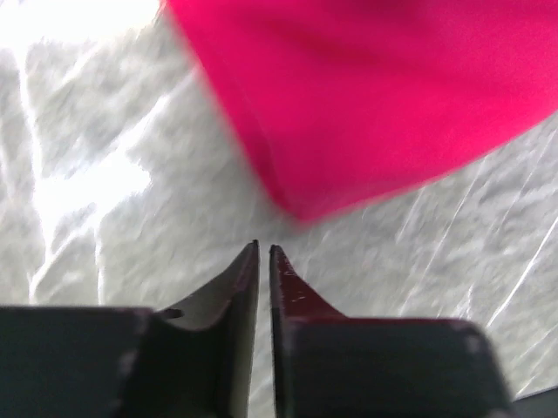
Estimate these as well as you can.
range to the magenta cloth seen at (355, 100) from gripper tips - 72 mm.
